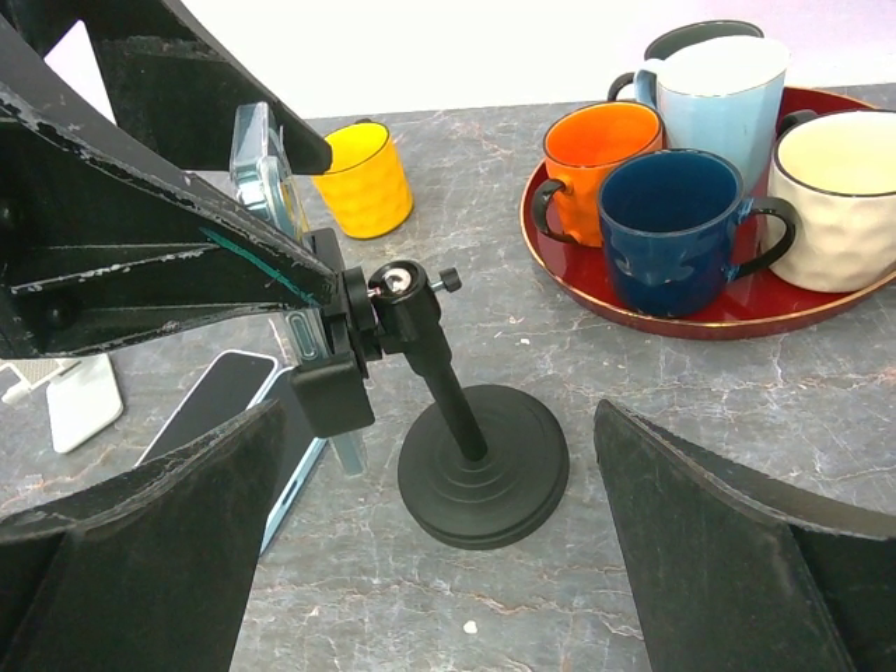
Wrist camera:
Checking: how far is the dark blue mug at (674,206) from my camera right now? Tell me briefly.
Roughly 0.397m from the viewpoint.

How far should the jaws open to grab the yellow mug at (366,189)? Tell me briefly.
About 0.081m, judging by the image.

Tell me the distance from the viewpoint to the red tray. Answer in a sentence.
It's 0.374m away.

What is the longest measurement of the yellow mug at (366,189)? Answer in a sentence.
I'd put the yellow mug at (366,189) at 0.118m.

If you stretched a string from the phone at (238,377) straight to the cream mug at (832,160), how long would it be? Tell me briefly.
About 0.464m apart.

